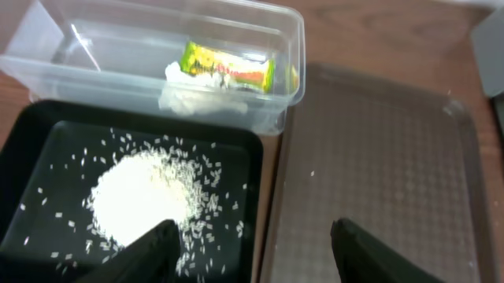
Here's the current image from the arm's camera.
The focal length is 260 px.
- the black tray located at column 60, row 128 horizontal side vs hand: Left.
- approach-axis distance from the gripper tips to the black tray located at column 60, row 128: 21.8 cm.
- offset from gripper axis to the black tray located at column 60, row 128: Left by 24.0 cm; down by 5.1 cm.
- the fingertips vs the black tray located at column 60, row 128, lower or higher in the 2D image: Lower.
